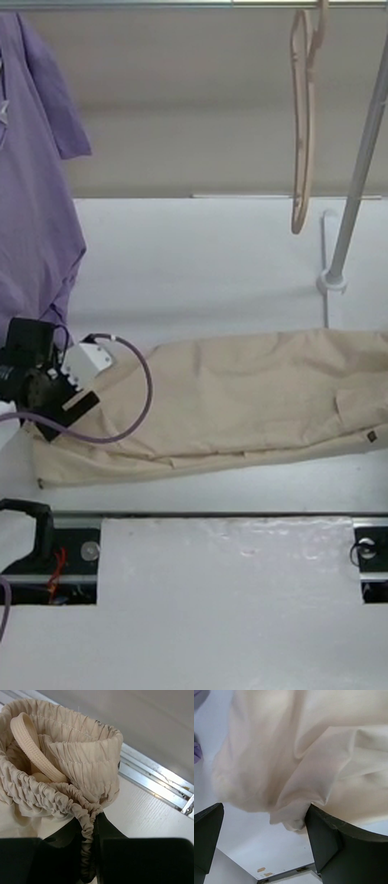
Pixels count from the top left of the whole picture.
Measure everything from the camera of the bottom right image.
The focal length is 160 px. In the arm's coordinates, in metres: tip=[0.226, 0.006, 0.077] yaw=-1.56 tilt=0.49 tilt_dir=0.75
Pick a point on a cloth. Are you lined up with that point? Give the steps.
Cloth: at (308, 750)
Where the gripper would land: (276, 784)
Offset right in the image: about 0.031 m
Offset up in the image: about 0.042 m
Image right, in the arm's axes = (cos(yaw), sin(yaw)) = (cos(-1.56), sin(-1.56)) = (0.011, -1.000)
Image up, in the arm's axes = (-sin(yaw), cos(yaw)) = (1.000, 0.011)
Move = offset right * image right + offset up * image up = 0.031 * (0.011, -1.000) + 0.042 * (1.000, 0.011) = (0.042, -0.031) m
New position = tip + move = (0.226, 0.006) + (0.042, -0.031) = (0.268, -0.025) m
Distance to move = sqrt(0.042^2 + (-0.031)^2) = 0.052 m
Lined up (within 0.02 m)? 0.052 >= 0.02, so no
